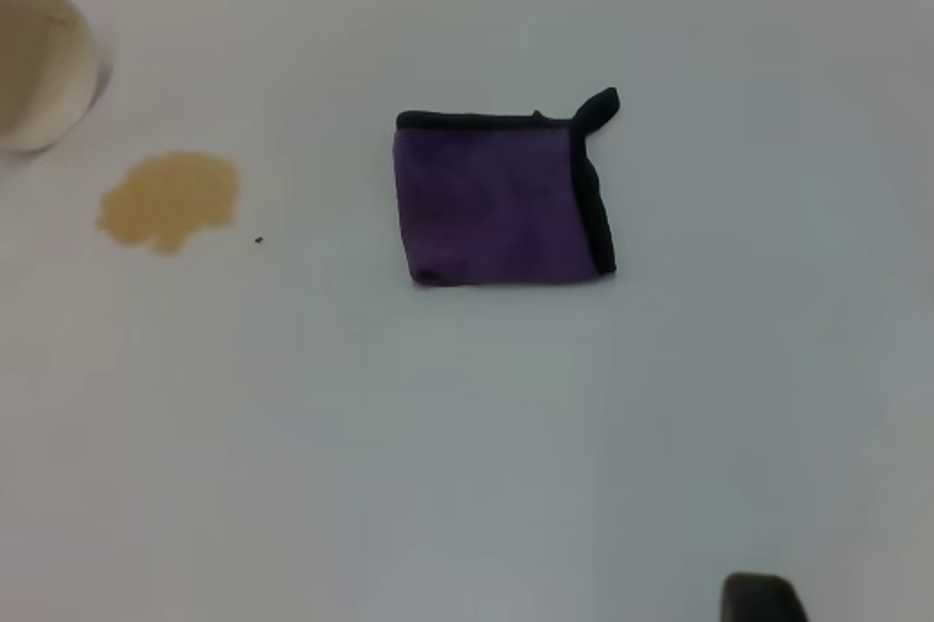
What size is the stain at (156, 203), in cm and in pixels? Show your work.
Actual size ~ 7.5 cm
Edges: (100, 203), (237, 203)
Size in the image = 237 - 100 = 137 px
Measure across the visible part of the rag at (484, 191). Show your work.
Actual size ~ 11.2 cm
Edges: (396, 197), (599, 185)
Size in the image = sqrt((599 - 396)**2 + (197 - 185)**2) = 203 px
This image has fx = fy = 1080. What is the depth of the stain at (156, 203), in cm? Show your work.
Depth = focal length * actual size / size in the image = 1080 * 7.5 / 137 = 59.1 cm
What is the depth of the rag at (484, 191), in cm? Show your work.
Depth = focal length * actual size / size in the image = 1080 * 11.2 / 203 = 59.6 cm
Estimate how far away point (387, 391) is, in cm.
54.4
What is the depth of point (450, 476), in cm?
51.9
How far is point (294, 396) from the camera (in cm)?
54.2
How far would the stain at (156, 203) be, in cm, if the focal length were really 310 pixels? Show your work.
Depth = focal length * actual size / size in the image = 310 * 7.5 / 137 = 17.0 cm
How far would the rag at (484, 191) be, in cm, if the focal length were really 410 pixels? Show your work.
Depth = focal length * actual size / size in the image = 410 * 11.2 / 203 = 22.6 cm
